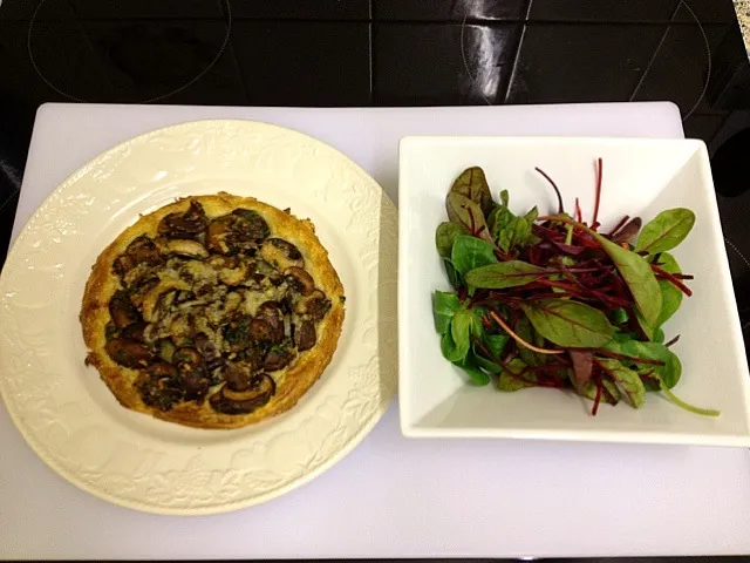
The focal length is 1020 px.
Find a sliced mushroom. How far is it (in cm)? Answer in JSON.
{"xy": [245, 397], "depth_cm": 67.0}
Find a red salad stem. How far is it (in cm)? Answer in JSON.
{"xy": [520, 339], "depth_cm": 63.8}
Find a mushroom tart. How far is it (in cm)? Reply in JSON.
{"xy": [212, 312], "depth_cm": 69.0}
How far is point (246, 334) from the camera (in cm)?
68.5
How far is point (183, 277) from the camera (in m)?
0.703
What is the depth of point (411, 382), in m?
0.621
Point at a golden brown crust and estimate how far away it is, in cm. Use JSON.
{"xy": [284, 378], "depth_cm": 68.1}
